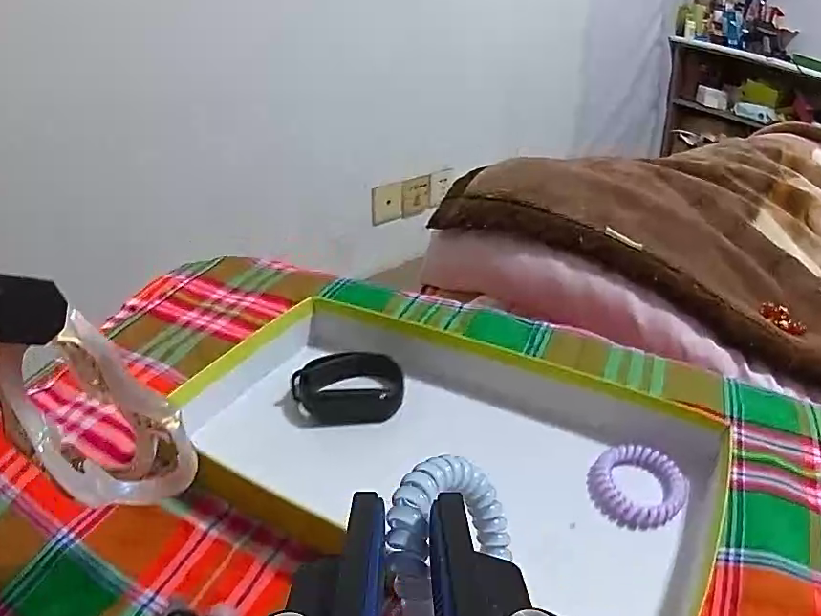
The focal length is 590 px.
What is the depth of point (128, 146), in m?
0.88
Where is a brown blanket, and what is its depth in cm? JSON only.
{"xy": [731, 229], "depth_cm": 58.6}
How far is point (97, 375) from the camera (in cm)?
16.1
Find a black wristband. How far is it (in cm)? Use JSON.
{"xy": [359, 406], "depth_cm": 32.8}
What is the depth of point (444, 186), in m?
1.42
